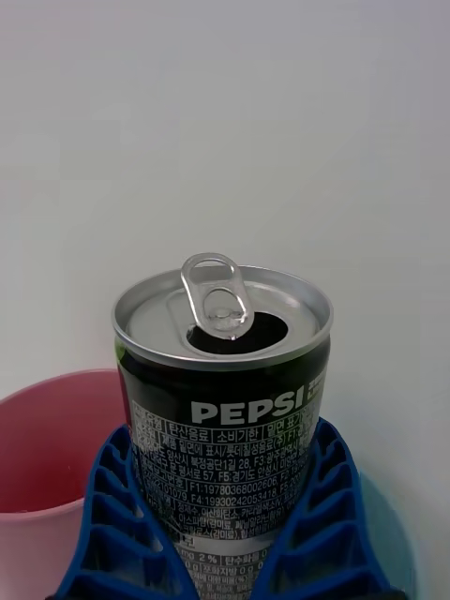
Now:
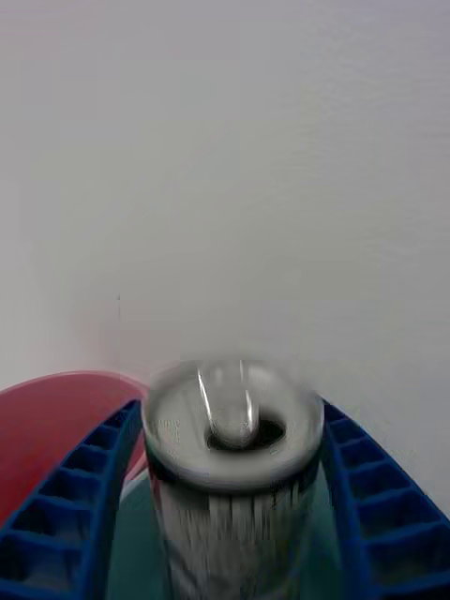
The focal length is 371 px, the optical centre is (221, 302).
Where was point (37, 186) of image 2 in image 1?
[70, 201]
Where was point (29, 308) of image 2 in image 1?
[57, 312]
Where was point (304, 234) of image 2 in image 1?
[306, 244]
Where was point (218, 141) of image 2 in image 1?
[232, 163]
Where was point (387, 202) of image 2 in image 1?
[377, 216]
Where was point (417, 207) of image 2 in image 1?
[402, 220]
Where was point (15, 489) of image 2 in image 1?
[39, 478]
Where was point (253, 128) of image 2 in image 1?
[262, 153]
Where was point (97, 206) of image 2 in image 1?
[123, 219]
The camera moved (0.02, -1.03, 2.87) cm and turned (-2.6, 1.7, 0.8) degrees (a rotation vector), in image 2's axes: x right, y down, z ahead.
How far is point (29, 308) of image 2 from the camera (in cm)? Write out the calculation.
In image 1: (57, 312)
Lens distortion: small
Corrected for the turn = (57, 312) rotated by (2.6, -1.7, -0.8) degrees = (44, 298)
Parallax in x = 44 - 29 = 15 px
Pixels from centre = 44 - 221 = -177 px
Depth = (focal length * move right - pixels from centre * move ahead) / parallax = (371 * 0.02 - (-177) * 2.87) / 15 = (7.42 - (-507.99)) / 15 = 515.41 / 15 = 34.4 cm
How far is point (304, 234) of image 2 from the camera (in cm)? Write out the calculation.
In image 1: (306, 244)
Lens distortion: small
Corrected for the turn = (306, 244) rotated by (2.6, -1.7, -0.8) degrees = (294, 226)
Parallax in x = 294 - 304 = -10 px
Pixels from centre = 294 - 221 = 73 px
Depth = (focal length * move right - pixels from centre * move ahead) / parallax = (371 * 0.02 - 73 * 2.87) / (-10) = (7.42 - 209.51) / (-10) = -202.09 / (-10) = 20.2 cm
